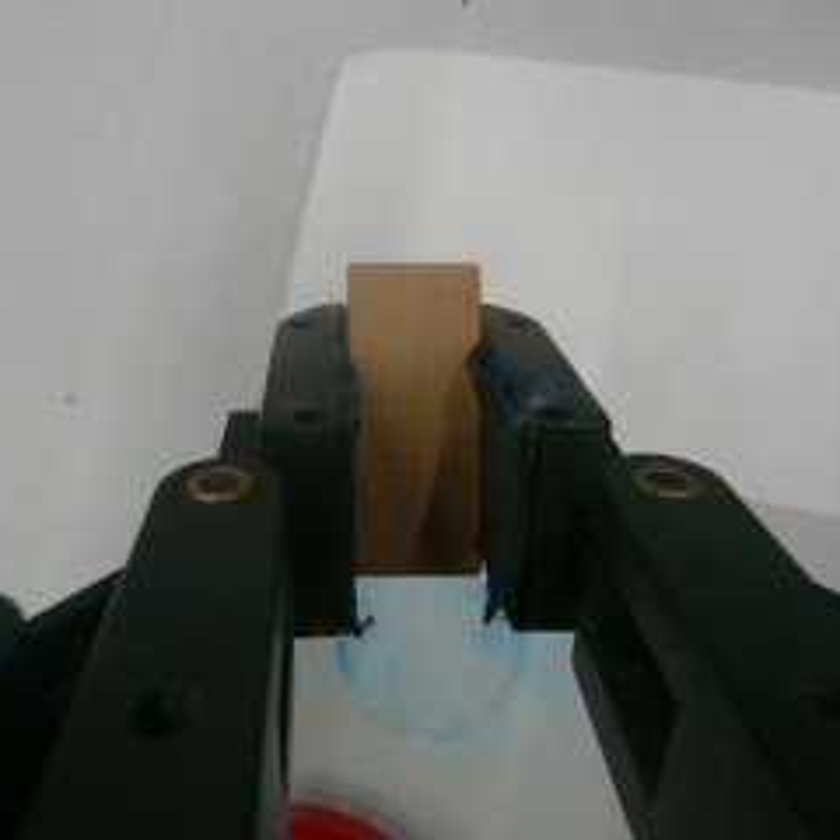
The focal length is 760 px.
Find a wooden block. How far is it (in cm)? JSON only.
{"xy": [411, 302], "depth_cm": 9.2}
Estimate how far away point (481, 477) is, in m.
0.092
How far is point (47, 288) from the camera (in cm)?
21.1
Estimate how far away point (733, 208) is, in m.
0.188
